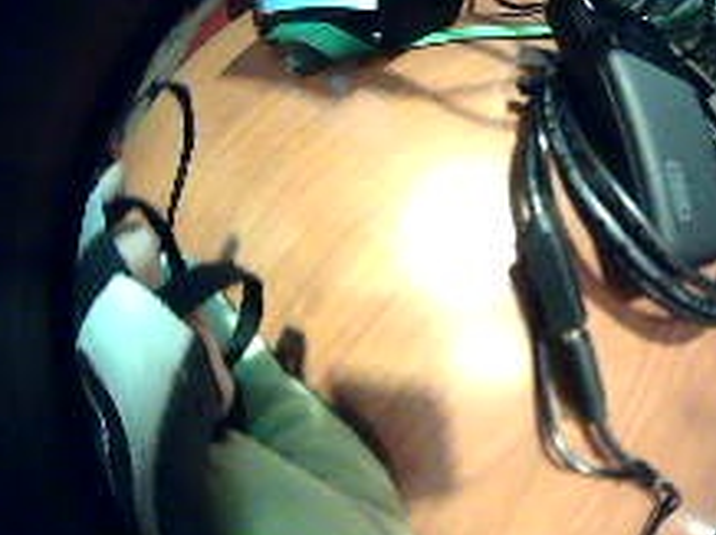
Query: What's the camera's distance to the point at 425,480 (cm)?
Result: The distance between the lens and the point at 425,480 is 6.4 cm.
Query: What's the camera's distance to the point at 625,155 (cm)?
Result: The distance between the lens and the point at 625,155 is 4.5 cm.
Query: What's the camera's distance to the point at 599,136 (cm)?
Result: The distance between the lens and the point at 599,136 is 5.5 cm.
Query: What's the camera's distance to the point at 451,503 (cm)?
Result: The distance between the lens and the point at 451,503 is 6.0 cm.
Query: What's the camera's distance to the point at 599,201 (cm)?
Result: The distance between the lens and the point at 599,201 is 4.7 cm.
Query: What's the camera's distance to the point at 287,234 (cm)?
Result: The distance between the lens and the point at 287,234 is 8.9 cm.
